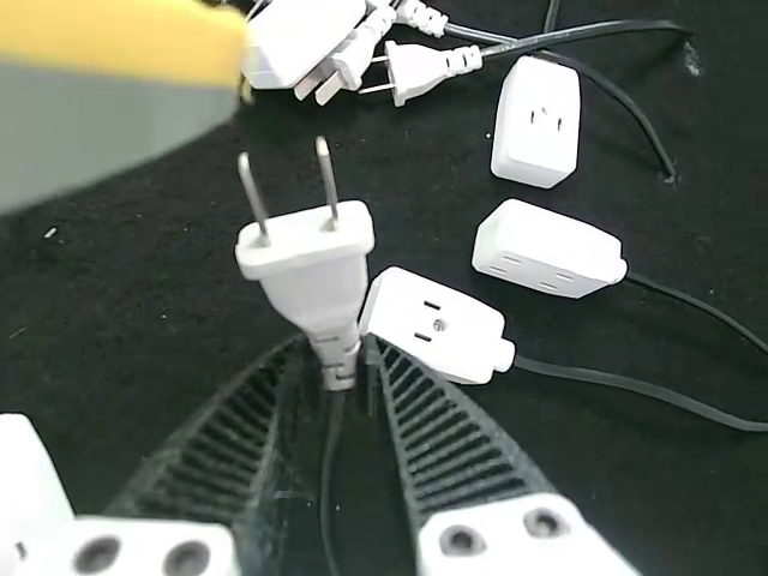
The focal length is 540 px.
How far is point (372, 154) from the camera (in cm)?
21.9
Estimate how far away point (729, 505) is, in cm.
21.6
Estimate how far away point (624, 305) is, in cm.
22.6
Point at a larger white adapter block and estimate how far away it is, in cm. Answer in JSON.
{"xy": [540, 102], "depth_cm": 21.9}
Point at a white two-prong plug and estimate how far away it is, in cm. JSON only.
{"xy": [305, 255], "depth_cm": 10.0}
